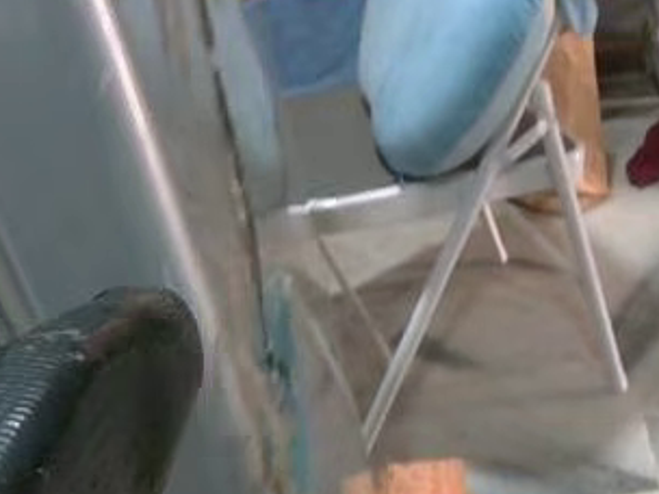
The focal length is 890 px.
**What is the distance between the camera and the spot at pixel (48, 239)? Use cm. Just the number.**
14.3

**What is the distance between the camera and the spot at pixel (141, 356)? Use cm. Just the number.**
8.8

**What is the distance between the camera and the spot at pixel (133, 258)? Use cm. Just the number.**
14.8

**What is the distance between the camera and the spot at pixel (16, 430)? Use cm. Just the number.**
6.8

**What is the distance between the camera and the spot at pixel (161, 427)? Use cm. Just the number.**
9.4

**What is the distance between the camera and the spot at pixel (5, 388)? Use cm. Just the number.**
7.2

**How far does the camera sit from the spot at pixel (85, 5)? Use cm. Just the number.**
13.6

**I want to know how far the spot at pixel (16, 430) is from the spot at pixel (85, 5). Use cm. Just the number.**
8.5

